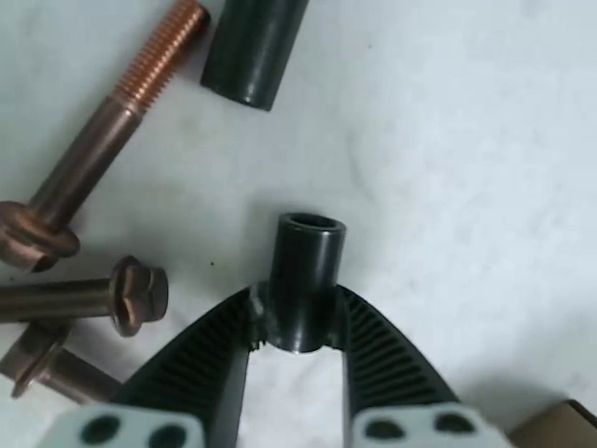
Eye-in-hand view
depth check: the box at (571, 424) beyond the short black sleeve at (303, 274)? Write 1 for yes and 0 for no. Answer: 1
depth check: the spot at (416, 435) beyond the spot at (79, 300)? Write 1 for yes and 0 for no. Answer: 0
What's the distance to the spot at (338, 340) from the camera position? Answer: Depth: 0.113 metres.
